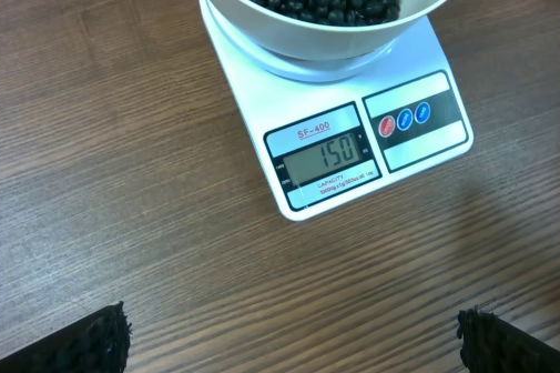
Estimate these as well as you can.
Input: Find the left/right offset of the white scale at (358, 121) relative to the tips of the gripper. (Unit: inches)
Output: 1.5 inches to the right, approximately.
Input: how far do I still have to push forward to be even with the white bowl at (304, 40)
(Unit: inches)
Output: Something like 4.7 inches.
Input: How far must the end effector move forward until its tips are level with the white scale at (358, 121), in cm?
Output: Estimated 17.2 centimetres.
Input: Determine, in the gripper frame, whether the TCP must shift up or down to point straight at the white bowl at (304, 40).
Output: Shift up.
